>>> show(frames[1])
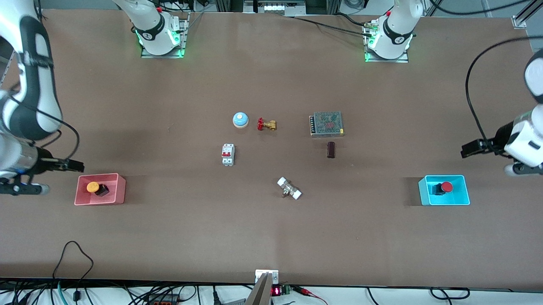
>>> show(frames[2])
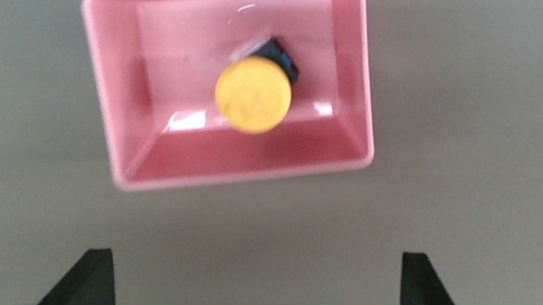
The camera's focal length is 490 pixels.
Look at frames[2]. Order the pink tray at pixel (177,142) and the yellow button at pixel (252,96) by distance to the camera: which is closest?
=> Pretty sure it's the yellow button.
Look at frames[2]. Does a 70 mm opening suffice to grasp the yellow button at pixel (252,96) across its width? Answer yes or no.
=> Yes
